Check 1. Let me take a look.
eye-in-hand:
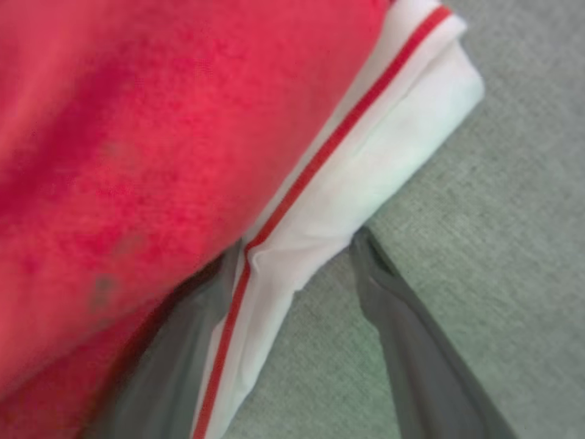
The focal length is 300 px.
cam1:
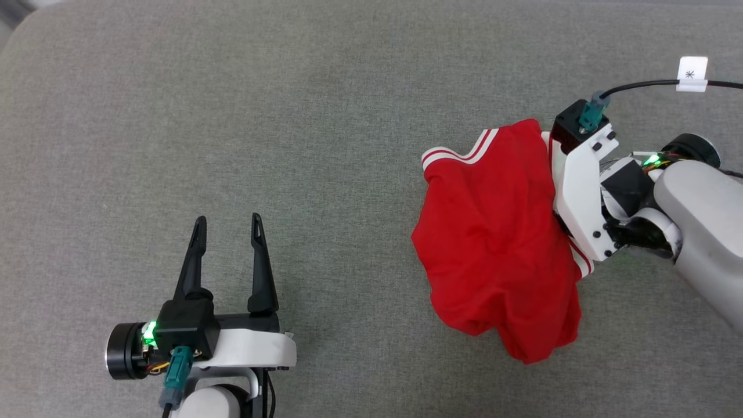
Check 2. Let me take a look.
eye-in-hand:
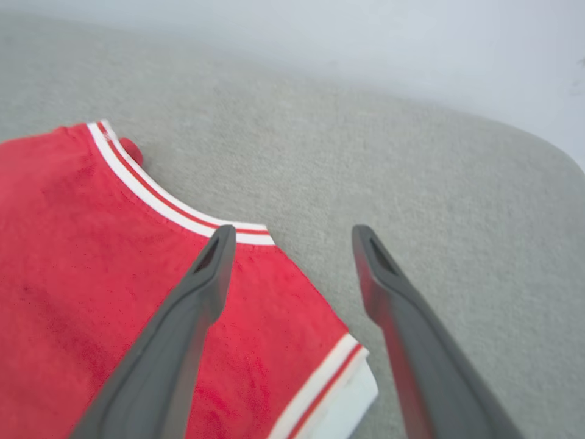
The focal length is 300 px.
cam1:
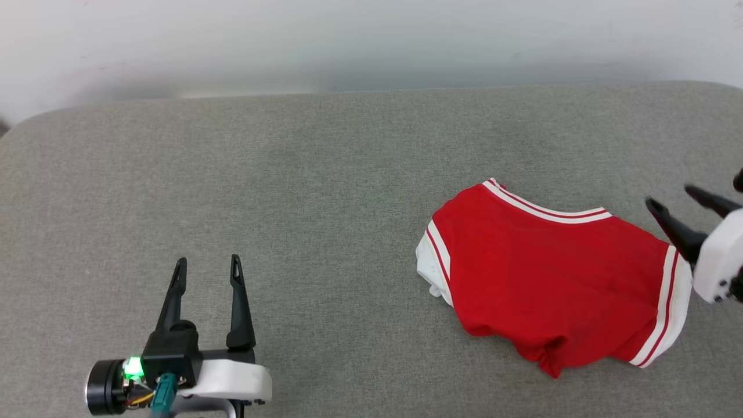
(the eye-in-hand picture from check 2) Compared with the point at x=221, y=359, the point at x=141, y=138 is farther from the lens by 0.09 m.
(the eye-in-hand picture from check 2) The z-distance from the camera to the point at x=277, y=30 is 0.48 m.
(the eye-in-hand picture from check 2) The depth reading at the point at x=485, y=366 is 0.19 m.
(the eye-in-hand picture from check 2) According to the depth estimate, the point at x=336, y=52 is 0.48 m from the camera.
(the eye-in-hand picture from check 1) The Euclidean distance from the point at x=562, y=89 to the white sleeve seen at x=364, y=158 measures 0.06 m.
